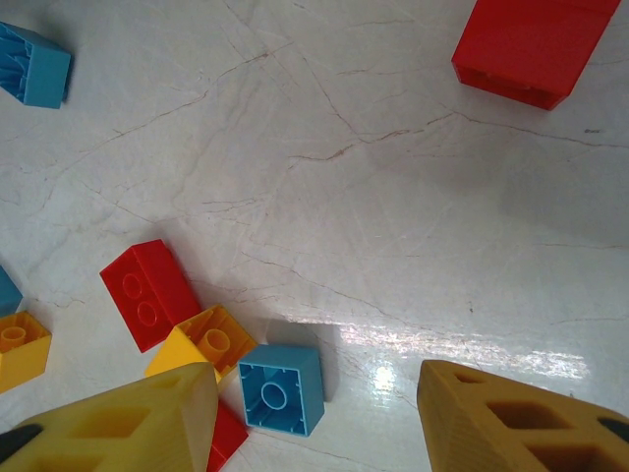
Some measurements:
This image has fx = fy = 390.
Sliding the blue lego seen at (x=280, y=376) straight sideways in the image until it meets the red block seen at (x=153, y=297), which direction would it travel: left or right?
left
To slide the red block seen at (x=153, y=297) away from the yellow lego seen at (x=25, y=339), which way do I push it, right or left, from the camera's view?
right
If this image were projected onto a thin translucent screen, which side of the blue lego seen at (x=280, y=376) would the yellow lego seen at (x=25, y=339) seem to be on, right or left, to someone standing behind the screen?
right
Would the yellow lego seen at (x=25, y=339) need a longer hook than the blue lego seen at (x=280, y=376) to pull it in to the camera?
yes
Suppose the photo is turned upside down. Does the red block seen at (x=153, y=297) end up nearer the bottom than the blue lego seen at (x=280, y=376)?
yes
